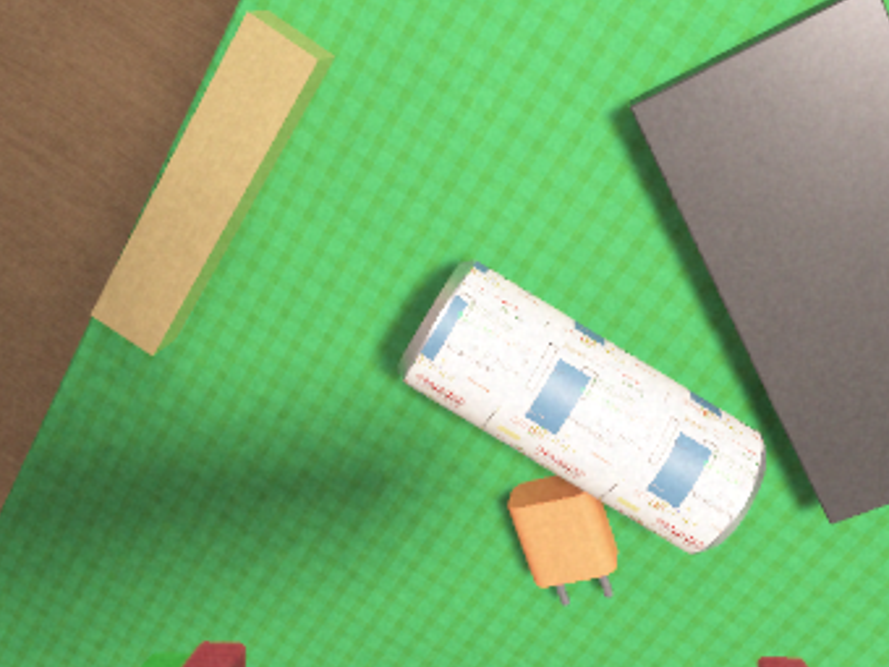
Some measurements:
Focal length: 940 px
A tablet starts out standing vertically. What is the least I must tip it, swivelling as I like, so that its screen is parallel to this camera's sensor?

roughly 67 deg

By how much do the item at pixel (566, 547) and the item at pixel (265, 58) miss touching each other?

roughly 15.4 centimetres

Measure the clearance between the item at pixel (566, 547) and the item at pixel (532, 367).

roughly 0.6 centimetres

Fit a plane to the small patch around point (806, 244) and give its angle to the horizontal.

roughly 0 deg

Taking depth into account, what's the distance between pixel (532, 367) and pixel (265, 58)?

roughly 14.6 centimetres

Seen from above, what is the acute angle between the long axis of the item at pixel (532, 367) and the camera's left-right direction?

roughly 29 deg

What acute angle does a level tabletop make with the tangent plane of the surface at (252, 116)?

roughly 0 deg

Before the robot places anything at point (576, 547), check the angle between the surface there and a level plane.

roughly 0 deg

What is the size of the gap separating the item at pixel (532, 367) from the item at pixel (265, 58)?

roughly 8.2 centimetres

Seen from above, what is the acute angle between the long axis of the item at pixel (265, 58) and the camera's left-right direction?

roughly 58 deg

